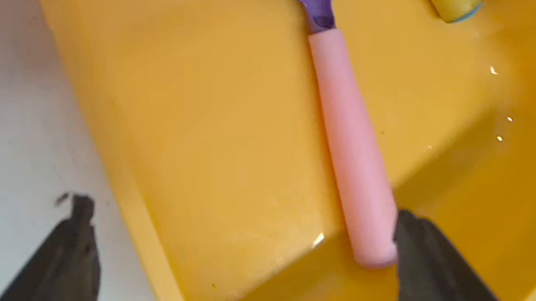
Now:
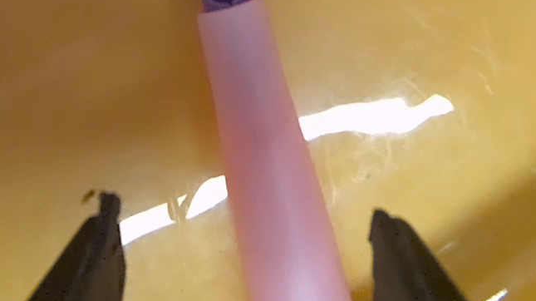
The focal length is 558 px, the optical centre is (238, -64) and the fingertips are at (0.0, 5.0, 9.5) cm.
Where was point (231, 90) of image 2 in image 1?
[327, 72]
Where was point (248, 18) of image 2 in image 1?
[334, 37]
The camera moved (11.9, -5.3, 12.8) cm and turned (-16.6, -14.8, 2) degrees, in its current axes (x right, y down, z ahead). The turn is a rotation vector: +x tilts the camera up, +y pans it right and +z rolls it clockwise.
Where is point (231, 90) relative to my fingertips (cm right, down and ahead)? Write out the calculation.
In image 1: (327, 72)
Lens distortion: small
With the camera's turn undone = (327, 72) rotated by (16.6, 14.8, -2) degrees = (483, -95)
Parallax in x = 483 − 231 = 252 px
Pixels from centre = 483 − 238 = 245 px
Depth = (focal length × move right − pixels from centre × move ahead) ÷ parallax = (558 × 11.9 − 245 × 12.8) ÷ 252 = (6640.2 − 3136) ÷ 252 = 3504.2 ÷ 252 = 13.9 cm
Right of the camera ≈ -0.2 cm
Down from the camera ≈ 3.6 cm
From the fingertips = (right, down, depth) − fingertips = (-0.2, 3.6, 13.9) − (0.0, 5.0, 9.5) = (-0.2, -1.4, 4.4) cm
Would closing now pinch that exact spot? no
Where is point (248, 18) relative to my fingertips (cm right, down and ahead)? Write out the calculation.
In image 1: (334, 37)
Lens distortion: small
With the camera's turn undone = (334, 37) rotated by (16.6, 14.8, -2) degrees = (493, -132)
Parallax in x = 493 − 248 = 245 px
Pixels from centre = 493 − 238 = 255 px
Depth = (focal length × move right − pixels from centre × move ahead) ÷ parallax = (558 × 11.9 − 255 × 12.8) ÷ 245 = (6640.2 − 3264) ÷ 245 = 3376.2 ÷ 245 = 13.8 cm
Right of the camera = (x − centre x) × depth ÷ focal length = (248 − 238) × 13.8 ÷ 558 = 0.2 cm
Down from the camera = (y − centre y) × depth ÷ focal length = (18 − (-64)) × 13.8 ÷ 558 = 2.0 cm
From the fingertips = (right, down, depth) − fingertips = (0.2, 2.0, 13.8) − (0.0, 5.0, 9.5) = (0.2, -3.0, 4.3) cm
Would closing now pinch that exact spot? no
